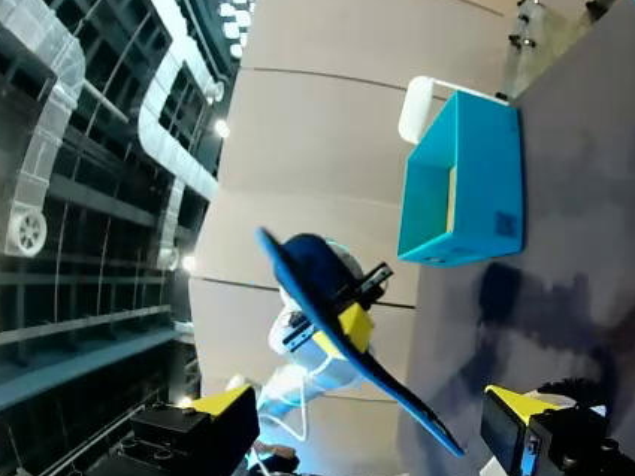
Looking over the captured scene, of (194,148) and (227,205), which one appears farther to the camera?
(194,148)

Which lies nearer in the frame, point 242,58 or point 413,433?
point 413,433

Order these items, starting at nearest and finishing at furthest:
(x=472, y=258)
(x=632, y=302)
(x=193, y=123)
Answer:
(x=632, y=302), (x=472, y=258), (x=193, y=123)

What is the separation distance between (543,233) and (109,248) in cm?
523.8

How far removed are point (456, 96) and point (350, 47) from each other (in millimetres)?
1633

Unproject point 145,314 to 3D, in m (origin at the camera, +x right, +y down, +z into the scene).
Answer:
(-3.282, 1.289, 5.164)

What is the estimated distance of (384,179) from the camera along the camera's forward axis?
77.95 inches

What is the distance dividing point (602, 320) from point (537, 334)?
0.137 m

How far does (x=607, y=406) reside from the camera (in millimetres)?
198

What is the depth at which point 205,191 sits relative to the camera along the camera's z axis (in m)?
5.813

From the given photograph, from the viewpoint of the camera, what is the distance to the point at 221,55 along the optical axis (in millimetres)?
4964

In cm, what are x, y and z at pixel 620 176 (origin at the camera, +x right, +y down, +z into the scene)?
(35.8, -9.3, 24.4)

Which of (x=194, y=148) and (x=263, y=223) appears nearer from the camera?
(x=263, y=223)

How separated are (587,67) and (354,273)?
0.478 m

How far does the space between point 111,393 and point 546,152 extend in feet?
18.310

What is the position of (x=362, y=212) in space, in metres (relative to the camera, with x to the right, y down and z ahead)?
(0.280, -0.162, 1.973)

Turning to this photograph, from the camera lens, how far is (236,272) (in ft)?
5.919

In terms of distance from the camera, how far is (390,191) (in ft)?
6.533

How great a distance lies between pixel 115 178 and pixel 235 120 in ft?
10.674

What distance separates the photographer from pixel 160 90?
13.096 ft

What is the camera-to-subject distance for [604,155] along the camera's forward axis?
0.902 feet

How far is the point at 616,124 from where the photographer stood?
0.248m

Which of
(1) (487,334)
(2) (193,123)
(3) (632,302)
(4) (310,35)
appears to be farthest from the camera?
(2) (193,123)
